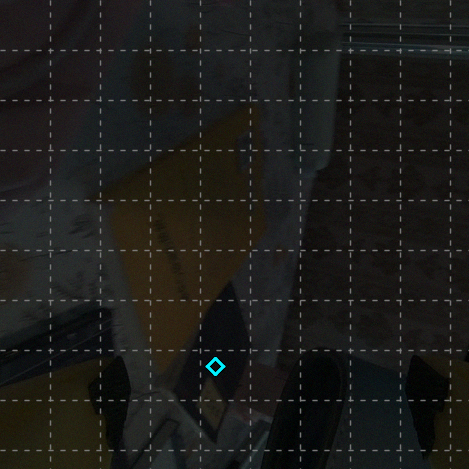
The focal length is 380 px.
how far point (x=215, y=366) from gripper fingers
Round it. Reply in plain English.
Around 13 inches, I'd say.
